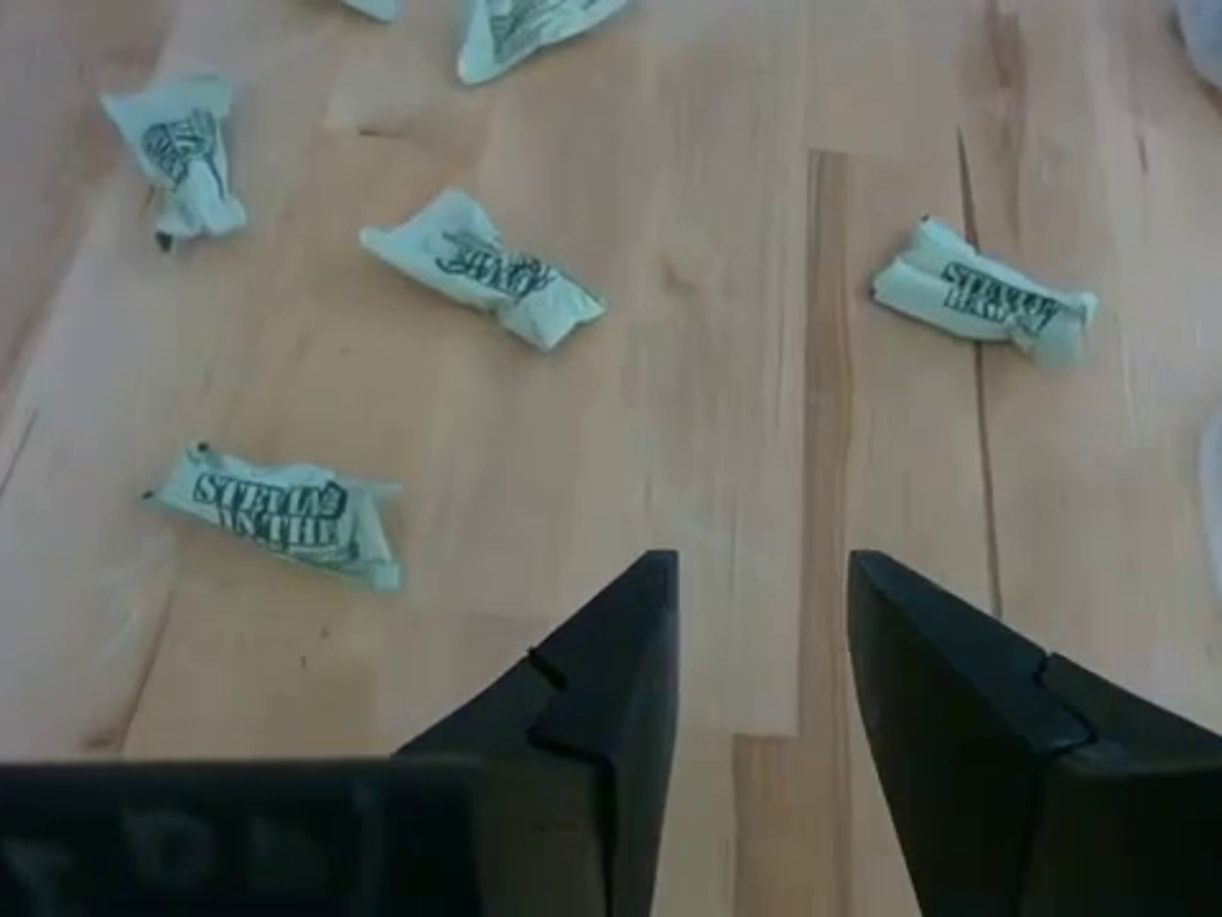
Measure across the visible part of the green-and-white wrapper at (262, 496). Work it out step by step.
Physical span ≈ 4.6 cm
Endpoints: (176, 468), (386, 538)
Span in pixels = √((386 − 176)² + (538 − 468)²) = 221 px
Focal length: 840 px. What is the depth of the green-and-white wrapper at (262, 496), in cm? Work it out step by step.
Distance from the camera = focal length × physical span / span in pixels = 840 × 4.6 / 221 = 17.5 cm
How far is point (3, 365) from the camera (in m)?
0.184
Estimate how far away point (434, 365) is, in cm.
19.4
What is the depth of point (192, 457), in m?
0.171
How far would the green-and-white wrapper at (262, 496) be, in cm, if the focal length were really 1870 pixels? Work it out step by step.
Distance from the camera = focal length × physical span / span in pixels = 1870 × 4.6 / 221 = 38.9 cm
